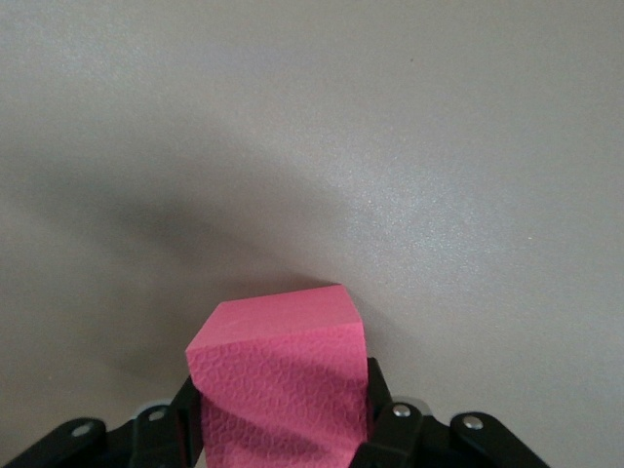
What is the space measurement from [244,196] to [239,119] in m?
0.035

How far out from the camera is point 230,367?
12.8 cm

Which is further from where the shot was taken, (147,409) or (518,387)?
(518,387)

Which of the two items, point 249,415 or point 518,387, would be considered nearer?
point 249,415

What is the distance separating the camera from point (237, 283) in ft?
0.584

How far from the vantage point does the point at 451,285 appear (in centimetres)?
18.0

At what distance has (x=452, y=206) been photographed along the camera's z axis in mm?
176

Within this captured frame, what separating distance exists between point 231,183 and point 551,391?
0.612ft

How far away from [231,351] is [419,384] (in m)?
0.104

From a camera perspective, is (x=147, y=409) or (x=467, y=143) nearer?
(x=147, y=409)

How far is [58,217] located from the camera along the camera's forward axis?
0.173 m

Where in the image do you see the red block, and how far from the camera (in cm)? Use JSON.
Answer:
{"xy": [283, 385], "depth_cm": 13.0}

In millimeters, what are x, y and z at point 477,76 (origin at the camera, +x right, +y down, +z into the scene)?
(74, -72, 170)

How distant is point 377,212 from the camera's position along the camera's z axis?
17.6cm

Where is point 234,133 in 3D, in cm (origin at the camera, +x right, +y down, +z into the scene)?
(-3.6, -4.6, 17.1)

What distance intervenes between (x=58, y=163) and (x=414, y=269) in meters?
0.172

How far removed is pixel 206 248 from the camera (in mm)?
176

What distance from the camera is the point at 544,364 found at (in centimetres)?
18.5
